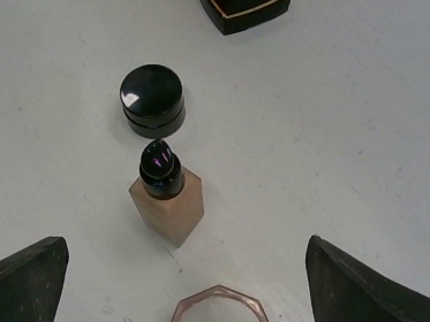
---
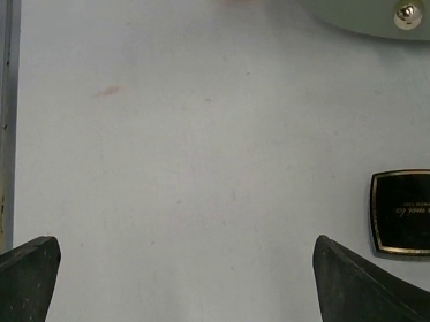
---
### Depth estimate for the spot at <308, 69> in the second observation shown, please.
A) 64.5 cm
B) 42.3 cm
B

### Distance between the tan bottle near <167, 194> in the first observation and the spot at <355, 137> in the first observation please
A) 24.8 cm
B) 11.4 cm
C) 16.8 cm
C

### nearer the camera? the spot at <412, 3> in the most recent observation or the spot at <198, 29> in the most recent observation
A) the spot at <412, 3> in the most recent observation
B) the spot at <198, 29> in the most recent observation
A

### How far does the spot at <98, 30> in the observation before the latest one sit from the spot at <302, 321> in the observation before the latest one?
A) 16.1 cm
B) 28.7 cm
B

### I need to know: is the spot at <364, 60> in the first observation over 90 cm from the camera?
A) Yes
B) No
B

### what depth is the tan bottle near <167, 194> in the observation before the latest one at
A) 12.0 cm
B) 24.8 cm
B

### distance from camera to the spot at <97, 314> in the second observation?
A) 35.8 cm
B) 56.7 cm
A

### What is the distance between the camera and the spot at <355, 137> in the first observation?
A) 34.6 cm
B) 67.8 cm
A

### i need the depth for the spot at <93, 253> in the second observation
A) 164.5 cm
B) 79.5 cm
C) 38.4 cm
C

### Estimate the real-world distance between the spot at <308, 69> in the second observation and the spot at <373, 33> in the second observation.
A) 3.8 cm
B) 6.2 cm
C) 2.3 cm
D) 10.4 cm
B

